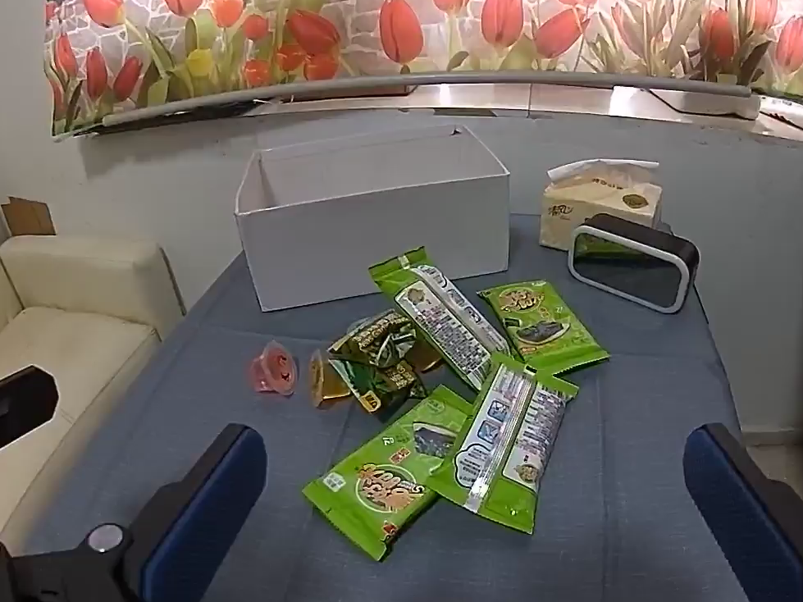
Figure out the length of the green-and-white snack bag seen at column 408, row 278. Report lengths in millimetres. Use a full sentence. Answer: The maximum extent of the green-and-white snack bag seen at column 408, row 278 is roughly 128 mm.
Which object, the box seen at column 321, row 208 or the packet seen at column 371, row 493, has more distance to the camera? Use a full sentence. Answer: Of the box seen at column 321, row 208 and the packet seen at column 371, row 493, the more remote from the camera is the box.
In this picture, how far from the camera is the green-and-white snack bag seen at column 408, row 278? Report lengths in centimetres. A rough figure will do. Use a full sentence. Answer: In camera coordinates, the green-and-white snack bag seen at column 408, row 278 has a depth of 44 cm.
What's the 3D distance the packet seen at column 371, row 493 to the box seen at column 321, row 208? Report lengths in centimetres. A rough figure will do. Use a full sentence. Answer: distance from the packet seen at column 371, row 493 to the box seen at column 321, row 208 is roughly 28 cm
